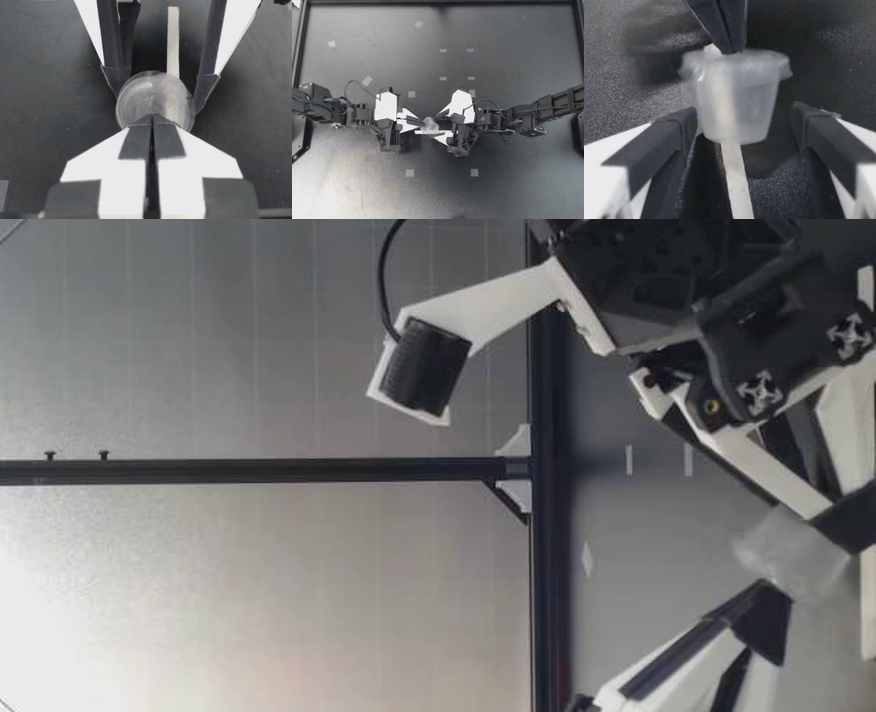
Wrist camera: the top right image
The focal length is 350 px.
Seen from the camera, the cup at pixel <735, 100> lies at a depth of 14.4 centimetres.
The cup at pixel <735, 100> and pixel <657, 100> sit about 4.8 centimetres from each other.
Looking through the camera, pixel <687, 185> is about 15.4 centimetres away.
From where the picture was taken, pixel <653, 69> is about 18.2 centimetres away.
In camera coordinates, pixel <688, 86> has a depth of 17.4 centimetres.
